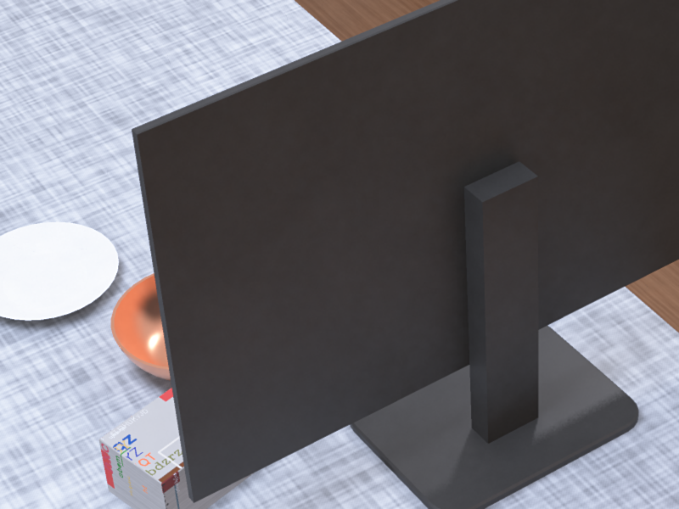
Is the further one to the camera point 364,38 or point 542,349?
point 542,349

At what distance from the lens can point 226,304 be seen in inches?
62.74

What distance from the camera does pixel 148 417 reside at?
1.800 meters

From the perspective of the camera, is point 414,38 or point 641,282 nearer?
point 414,38

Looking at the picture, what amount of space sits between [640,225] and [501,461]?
0.787 feet

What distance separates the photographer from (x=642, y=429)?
6.048 ft

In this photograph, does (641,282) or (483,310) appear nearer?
(483,310)

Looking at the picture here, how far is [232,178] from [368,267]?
0.180 meters

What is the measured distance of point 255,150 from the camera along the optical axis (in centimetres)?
152.6

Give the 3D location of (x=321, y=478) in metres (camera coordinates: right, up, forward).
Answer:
(-0.016, -0.195, 1.822)

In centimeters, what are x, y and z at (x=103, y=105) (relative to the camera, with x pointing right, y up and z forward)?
(-25.7, 16.2, 227.6)

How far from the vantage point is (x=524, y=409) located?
183.1 cm

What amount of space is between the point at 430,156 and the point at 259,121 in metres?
0.178

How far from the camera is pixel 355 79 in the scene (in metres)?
1.545

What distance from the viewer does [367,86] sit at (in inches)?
61.27

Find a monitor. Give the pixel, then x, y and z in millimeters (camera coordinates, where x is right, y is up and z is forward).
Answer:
(416, 241), at (62, 11, 1677)

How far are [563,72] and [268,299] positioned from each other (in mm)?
300

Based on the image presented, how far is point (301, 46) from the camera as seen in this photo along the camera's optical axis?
234.0cm
